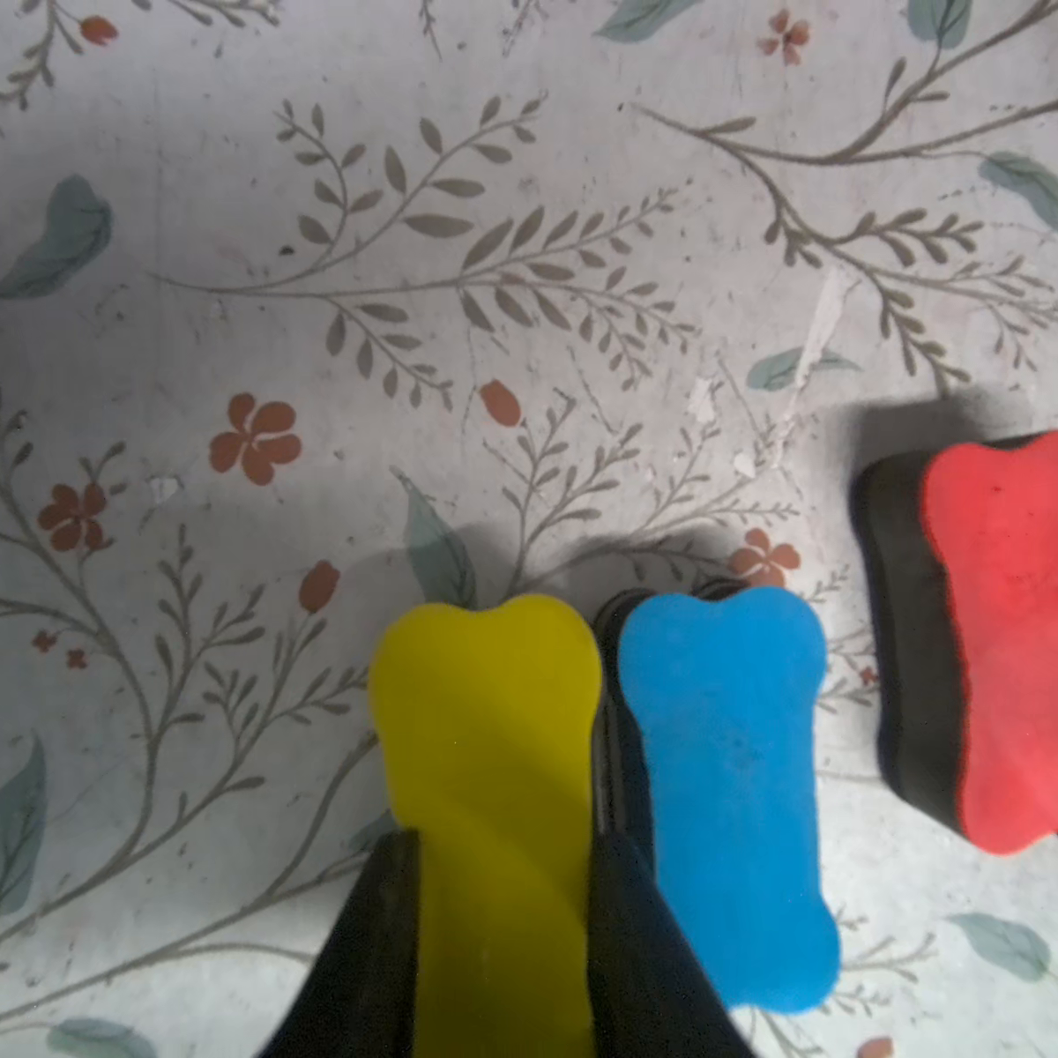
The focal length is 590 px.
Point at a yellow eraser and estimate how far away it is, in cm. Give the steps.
Position in the image: (494, 890)
Endpoints: (406, 827), (592, 827)
Size in pixels = 592 − 406 = 186 px
Real size ≈ 2.8 cm
Distance = focal length × real size ÷ size in pixels = 590 × 2.8 ÷ 186 = 8.9 cm
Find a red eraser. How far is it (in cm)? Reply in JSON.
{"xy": [1017, 512], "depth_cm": 10.5}
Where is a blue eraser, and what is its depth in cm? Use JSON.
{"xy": [723, 689], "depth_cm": 10.2}
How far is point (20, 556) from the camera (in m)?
0.109
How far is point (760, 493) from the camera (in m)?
0.121
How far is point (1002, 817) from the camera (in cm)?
10.7
